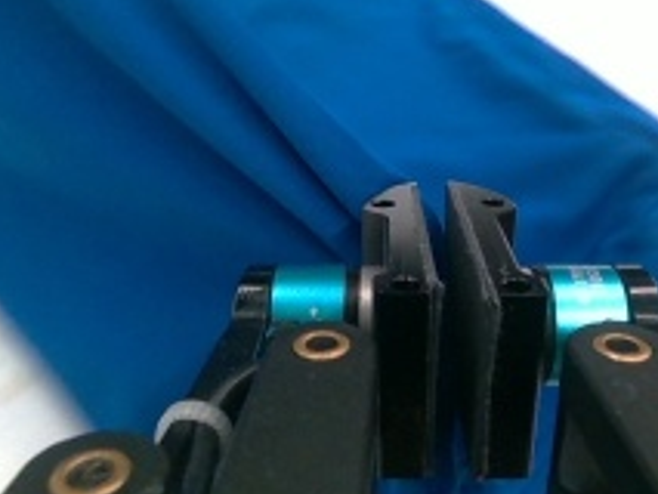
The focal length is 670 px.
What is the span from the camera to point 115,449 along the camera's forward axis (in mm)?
63

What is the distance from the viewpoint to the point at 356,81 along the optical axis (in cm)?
24.1

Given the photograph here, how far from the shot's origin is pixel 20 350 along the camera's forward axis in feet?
0.534

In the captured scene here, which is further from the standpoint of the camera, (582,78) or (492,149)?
(582,78)

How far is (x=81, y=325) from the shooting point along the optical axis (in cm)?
16.3

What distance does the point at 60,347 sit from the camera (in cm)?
16.2

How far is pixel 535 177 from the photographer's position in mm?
226

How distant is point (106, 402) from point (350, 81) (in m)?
0.141

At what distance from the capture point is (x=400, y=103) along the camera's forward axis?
0.239 meters

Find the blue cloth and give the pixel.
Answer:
(106, 100)

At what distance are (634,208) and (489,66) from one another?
3.05 inches

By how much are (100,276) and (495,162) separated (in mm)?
133

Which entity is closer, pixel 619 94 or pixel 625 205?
pixel 625 205

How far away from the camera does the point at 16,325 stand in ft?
0.545

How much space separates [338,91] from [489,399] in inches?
6.57

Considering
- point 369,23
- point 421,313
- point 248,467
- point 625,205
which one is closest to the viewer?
point 248,467

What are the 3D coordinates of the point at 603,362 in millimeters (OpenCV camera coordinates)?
(29, 12, 70)

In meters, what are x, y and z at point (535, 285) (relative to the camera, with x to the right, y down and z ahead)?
(0.027, 0.005, 0.085)
